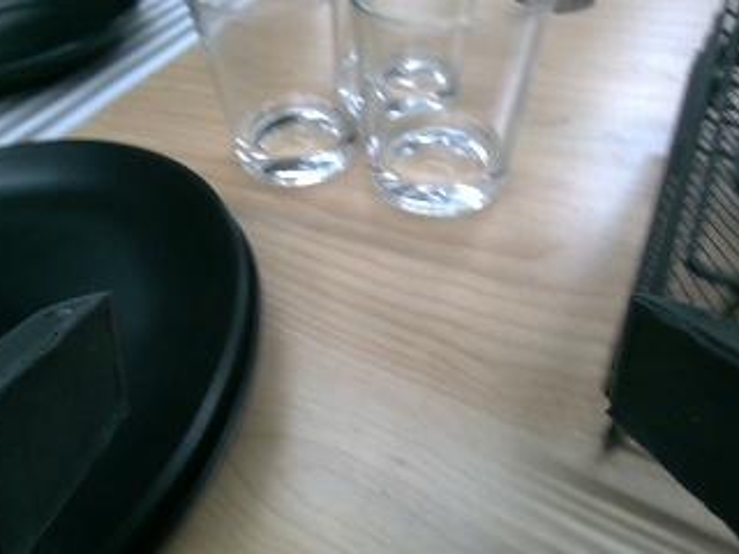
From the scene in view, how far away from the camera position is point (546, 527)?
141 mm

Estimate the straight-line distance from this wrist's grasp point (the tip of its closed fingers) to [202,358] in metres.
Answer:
0.059

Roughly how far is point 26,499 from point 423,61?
0.543ft

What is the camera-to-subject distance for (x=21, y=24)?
39.4 cm

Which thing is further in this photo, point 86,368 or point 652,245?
point 652,245

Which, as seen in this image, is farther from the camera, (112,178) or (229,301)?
(112,178)

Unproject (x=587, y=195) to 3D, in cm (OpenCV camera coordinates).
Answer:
(9.6, -3.6, 23.2)

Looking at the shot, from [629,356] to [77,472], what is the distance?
8.6 cm

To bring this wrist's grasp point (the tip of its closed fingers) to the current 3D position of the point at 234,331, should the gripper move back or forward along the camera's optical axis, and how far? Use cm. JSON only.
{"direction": "forward", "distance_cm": 2.8}

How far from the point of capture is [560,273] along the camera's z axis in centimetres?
20.1

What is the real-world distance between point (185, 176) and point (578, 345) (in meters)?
0.157

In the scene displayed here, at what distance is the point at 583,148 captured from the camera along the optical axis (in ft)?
0.836

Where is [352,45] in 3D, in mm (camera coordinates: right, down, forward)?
(-8, -95, 205)

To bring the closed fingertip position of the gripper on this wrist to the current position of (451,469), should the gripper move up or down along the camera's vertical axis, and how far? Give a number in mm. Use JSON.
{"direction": "down", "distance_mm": 49}

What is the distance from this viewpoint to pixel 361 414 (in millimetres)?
164

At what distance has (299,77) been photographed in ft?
0.662

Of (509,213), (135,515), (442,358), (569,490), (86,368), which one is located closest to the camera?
(86,368)

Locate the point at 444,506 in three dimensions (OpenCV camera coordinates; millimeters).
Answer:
(21, 65, 144)

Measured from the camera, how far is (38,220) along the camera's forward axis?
20.7 cm

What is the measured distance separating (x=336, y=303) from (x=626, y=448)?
0.106 meters

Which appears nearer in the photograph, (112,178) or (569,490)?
(569,490)

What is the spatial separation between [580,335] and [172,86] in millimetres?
288

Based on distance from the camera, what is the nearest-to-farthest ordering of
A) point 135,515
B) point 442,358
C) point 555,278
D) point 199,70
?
point 135,515, point 442,358, point 555,278, point 199,70

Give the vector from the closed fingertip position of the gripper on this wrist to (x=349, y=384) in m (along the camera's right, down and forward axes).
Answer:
(-0.005, 0.028, 0.058)

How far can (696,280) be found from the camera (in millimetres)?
197

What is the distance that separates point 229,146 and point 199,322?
0.470 feet

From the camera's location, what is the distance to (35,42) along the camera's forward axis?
370 mm
